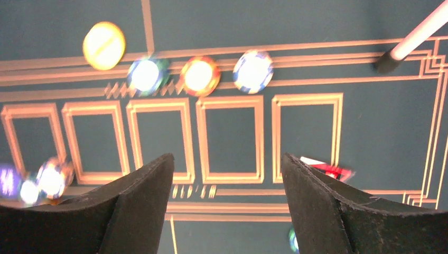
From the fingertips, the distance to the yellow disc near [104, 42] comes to 0.233 m.
